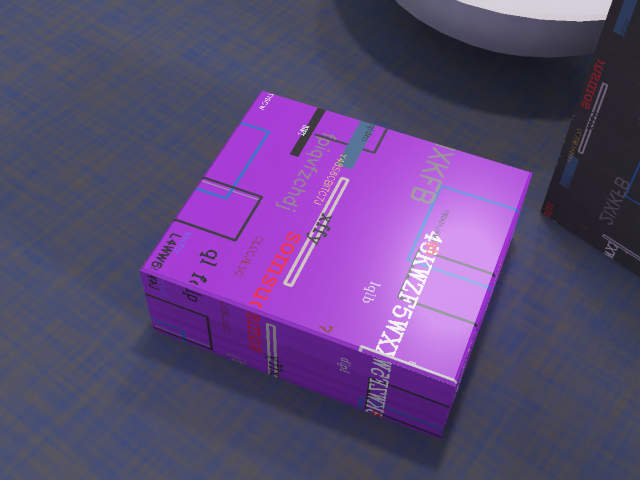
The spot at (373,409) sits 0.231 m from the camera.
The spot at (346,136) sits 0.255 m from the camera.
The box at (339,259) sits 0.228 m from the camera.
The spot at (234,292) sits 0.221 m from the camera.
